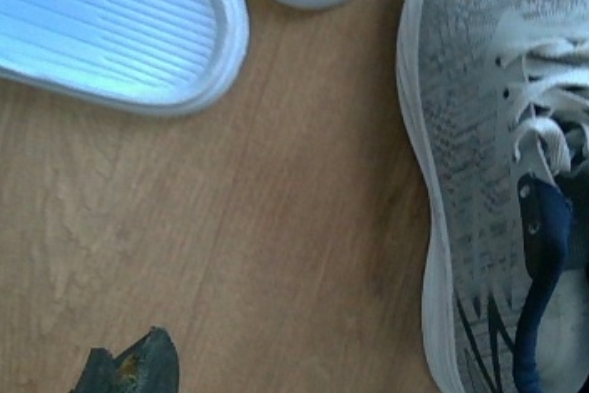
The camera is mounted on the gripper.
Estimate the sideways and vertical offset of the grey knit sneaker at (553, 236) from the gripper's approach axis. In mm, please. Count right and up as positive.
50, -53
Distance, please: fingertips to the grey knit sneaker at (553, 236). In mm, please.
138
